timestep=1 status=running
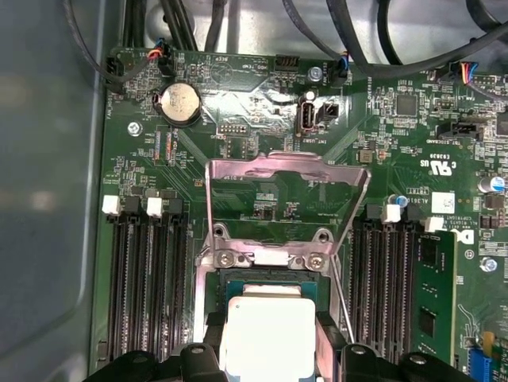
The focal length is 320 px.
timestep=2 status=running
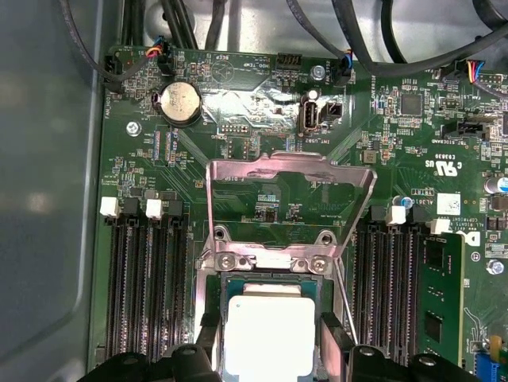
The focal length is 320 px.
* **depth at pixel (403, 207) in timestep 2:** 5.8 inches
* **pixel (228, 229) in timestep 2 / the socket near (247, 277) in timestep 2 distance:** 1.0 inches
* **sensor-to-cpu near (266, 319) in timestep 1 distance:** 5.9 inches
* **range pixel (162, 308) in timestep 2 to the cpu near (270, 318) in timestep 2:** 2.1 inches
